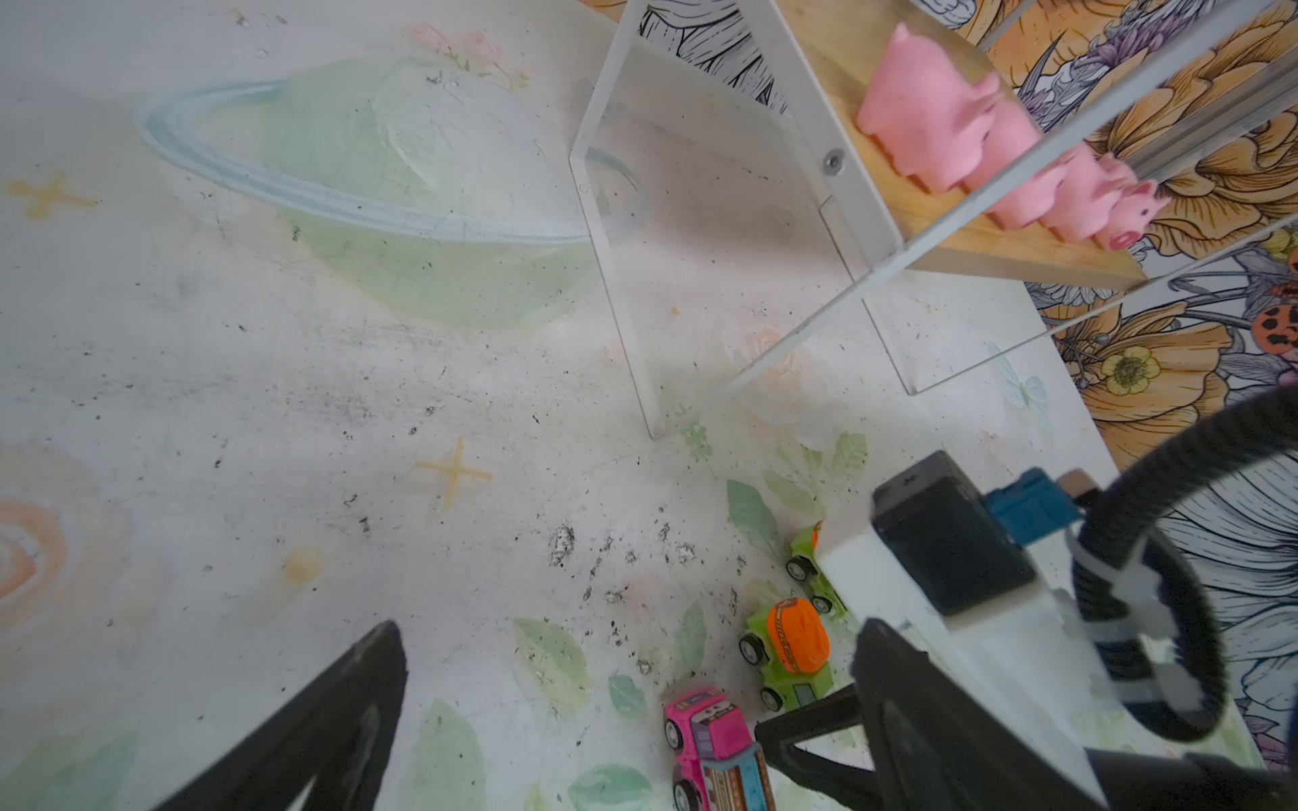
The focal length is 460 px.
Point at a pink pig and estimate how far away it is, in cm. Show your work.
Location: (926, 116)
Opposite edges: (870, 82), (982, 143)
Span in pixels = sqrt((982 - 870)**2 + (143 - 82)**2) = 128 px
Physical span ~ 3.9 cm
Distance from the camera = focal length * physical span / span in pixels = 460 * 3.9 / 128 = 14.0 cm
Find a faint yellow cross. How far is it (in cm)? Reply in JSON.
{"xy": [453, 468], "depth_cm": 21.0}
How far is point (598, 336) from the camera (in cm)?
27.8
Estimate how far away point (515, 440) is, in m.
0.228
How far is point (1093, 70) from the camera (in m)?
0.537
